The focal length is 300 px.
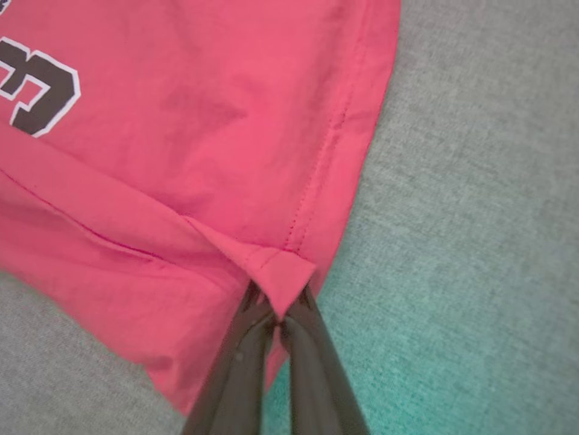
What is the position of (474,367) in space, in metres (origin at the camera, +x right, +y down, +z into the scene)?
(0.062, 0.050, 0.098)

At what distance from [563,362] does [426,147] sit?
0.087 metres

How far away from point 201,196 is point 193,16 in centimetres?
8.5

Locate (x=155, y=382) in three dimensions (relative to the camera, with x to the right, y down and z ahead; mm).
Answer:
(-48, 59, 98)

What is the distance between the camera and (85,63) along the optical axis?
138 mm

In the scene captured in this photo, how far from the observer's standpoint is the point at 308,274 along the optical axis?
0.300ft

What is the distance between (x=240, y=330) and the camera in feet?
0.232

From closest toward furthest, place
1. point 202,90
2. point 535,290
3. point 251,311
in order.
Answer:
point 251,311, point 535,290, point 202,90

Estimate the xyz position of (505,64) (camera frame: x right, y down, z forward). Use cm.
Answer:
(8.6, -6.1, 12.4)

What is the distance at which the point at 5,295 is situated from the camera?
123mm

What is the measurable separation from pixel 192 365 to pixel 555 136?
0.514 ft

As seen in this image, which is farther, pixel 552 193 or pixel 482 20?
pixel 482 20

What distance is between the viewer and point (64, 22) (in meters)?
0.145

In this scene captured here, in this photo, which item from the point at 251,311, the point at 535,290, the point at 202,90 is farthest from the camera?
the point at 202,90

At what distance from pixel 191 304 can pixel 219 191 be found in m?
0.043

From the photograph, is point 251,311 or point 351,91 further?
point 351,91

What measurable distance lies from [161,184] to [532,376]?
14.9 centimetres

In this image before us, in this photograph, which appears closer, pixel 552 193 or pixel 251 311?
pixel 251 311

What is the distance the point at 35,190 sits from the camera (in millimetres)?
116

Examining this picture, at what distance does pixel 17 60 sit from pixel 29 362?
14.7 cm

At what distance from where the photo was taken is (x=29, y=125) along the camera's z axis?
0.132 metres

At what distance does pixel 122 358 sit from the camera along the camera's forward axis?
0.363 feet

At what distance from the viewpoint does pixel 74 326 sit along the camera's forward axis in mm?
116
